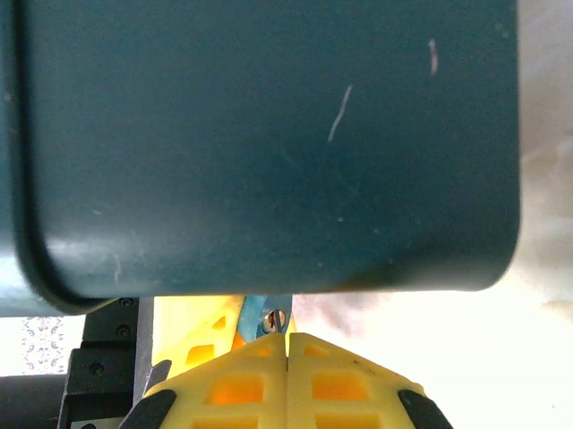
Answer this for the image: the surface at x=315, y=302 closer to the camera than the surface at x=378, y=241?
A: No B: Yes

A: No

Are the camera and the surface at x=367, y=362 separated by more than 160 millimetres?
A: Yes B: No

B: No

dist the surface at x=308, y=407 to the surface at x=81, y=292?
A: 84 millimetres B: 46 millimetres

B: 46 millimetres

